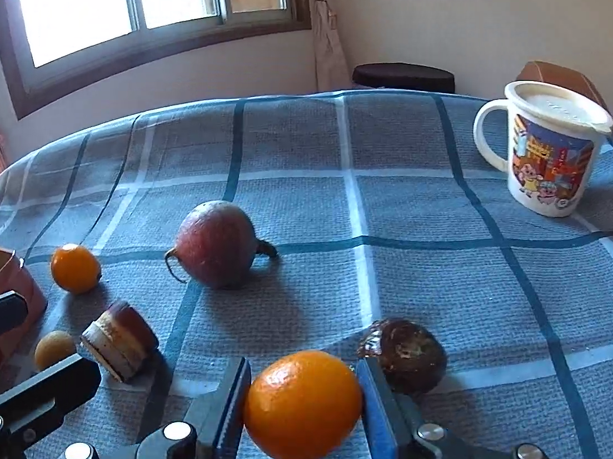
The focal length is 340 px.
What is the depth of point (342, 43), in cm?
203.9
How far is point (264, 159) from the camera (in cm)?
31.1
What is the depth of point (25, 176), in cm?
34.3
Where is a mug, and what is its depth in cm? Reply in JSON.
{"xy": [557, 130], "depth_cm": 17.9}
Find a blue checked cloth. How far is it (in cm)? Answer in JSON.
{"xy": [588, 332], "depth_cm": 14.9}
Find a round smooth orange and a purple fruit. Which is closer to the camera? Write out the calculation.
Round smooth orange: at (304, 403), depth ≈ 9.6 cm
Purple fruit: at (218, 245), depth ≈ 18.0 cm
Depths: 9.6 < 18.0
Closer: round smooth orange
